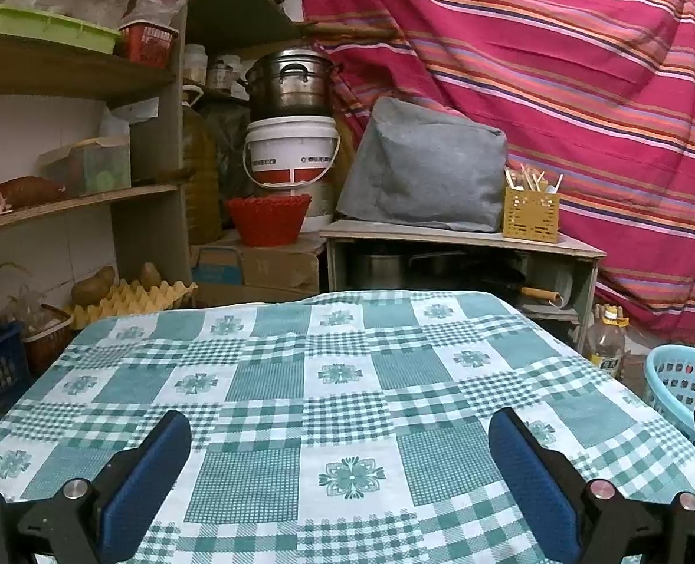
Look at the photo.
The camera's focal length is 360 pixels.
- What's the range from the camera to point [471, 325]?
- About 0.510 m from the camera.
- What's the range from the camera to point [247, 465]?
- About 0.251 m from the camera.
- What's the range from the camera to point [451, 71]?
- About 1.087 m from the camera.
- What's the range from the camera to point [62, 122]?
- About 0.629 m from the camera.
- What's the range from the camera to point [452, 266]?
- About 1.192 m from the camera.
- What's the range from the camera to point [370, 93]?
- About 1.206 m from the camera.
